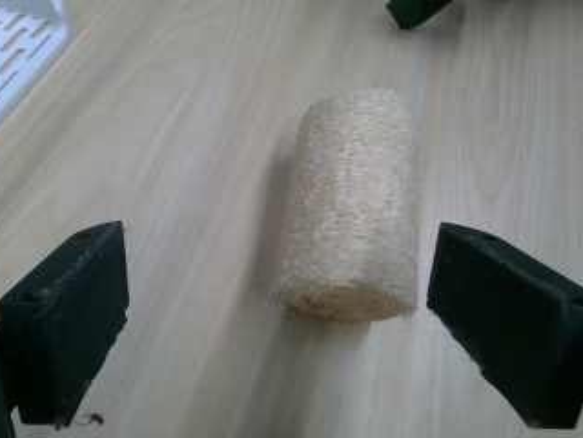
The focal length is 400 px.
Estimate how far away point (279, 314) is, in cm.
15.5
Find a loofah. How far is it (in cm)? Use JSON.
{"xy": [354, 205], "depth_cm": 12.6}
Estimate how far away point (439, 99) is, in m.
0.213
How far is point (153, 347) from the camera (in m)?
0.148
